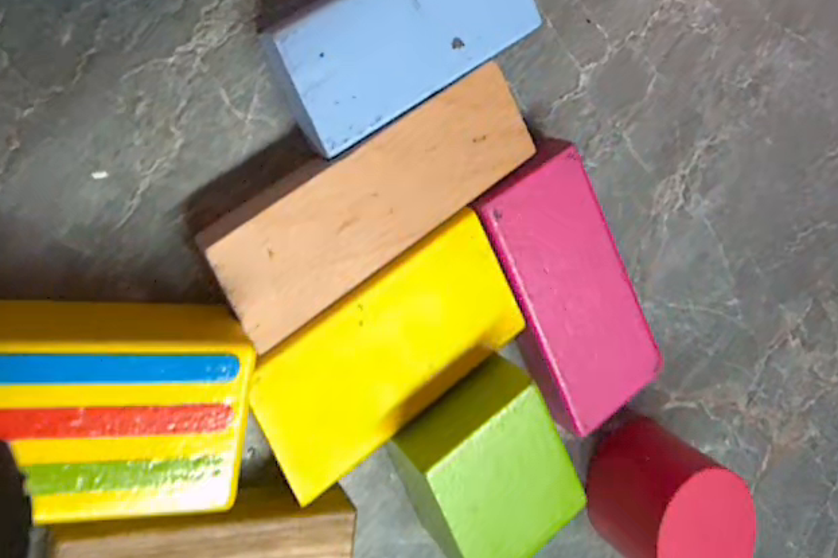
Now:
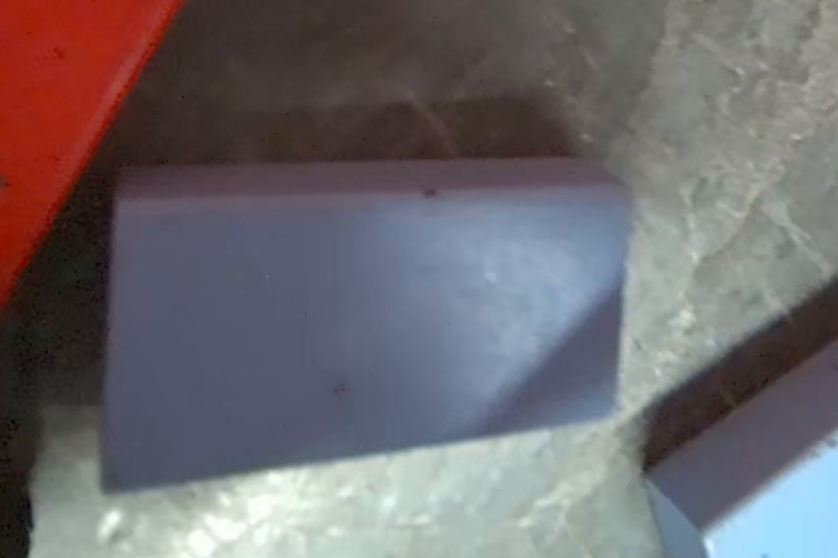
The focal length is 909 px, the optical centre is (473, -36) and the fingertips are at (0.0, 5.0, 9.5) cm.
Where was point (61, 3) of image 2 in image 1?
out of view
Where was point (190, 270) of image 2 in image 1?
out of view
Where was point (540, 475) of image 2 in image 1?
[178, 30]
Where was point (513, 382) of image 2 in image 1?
out of view
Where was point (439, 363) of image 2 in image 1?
out of view
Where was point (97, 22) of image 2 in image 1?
out of view
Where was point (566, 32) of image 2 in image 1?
out of view
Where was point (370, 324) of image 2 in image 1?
out of view
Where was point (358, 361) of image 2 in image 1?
out of view
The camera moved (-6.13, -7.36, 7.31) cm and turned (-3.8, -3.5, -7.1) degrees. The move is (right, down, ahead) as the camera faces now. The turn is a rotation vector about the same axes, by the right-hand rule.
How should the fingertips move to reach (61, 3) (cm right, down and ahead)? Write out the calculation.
In image 1: out of view, so can't triangulate
Estimated depth ≈ 8.7 cm
Right of the camera = (x − centre x) × depth / focal length = (61 − 473) × 8.7 / 909 = -3.9 cm
Down from the camera = (y − centre y) × depth / focal length = (3 − (-36)) × 8.7 / 909 = 0.4 cm
Offset = (right, down, depth) − fingertips = (-3.9, 0.4, 8.7) − (0.0, 5.0, 9.5) = (-3.9, -4.6, -0.8) cm
Between the fingers? no
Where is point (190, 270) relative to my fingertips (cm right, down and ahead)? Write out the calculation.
In image 1: out of view, so can't triangulate
Estimated depth ≈ 9.2 cm
Right of the camera ≈ -2.9 cm
Down from the camera ≈ 2.9 cm
Offset = (right, down, depth) − fingertips = (-2.9, 2.9, 9.2) − (0.0, 5.0, 9.5) = (-2.9, -2.1, -0.3) cm
Between the fingers? no
